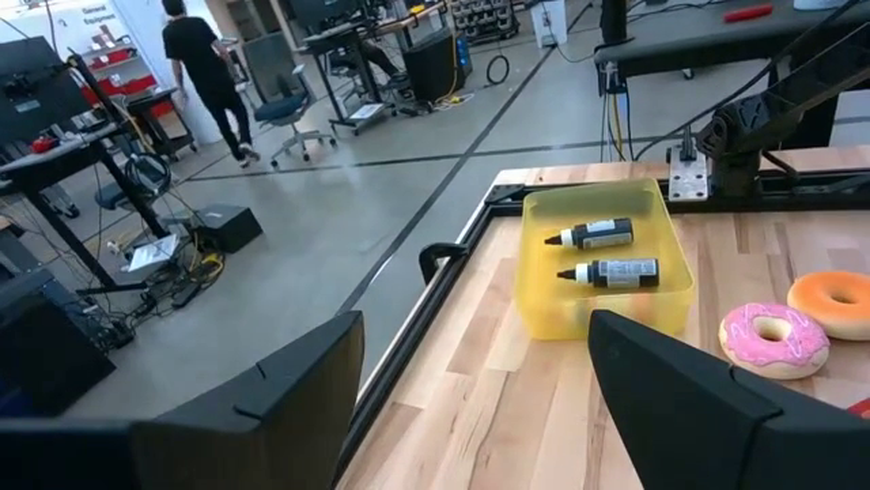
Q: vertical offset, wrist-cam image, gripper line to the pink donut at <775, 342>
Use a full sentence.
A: In the wrist camera image, the vertical offset of the pink donut at <775, 342> from the gripper's pointing line is 16.5 centimeters down.
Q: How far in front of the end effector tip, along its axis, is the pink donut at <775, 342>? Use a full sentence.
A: Ignoring sideways offset, the pink donut at <775, 342> is ahead of the fingertips along the approach axis by 25.7 centimeters.
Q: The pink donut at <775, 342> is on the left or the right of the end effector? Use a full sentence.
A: For alignment with the pink donut at <775, 342>, the direction of travel is right.
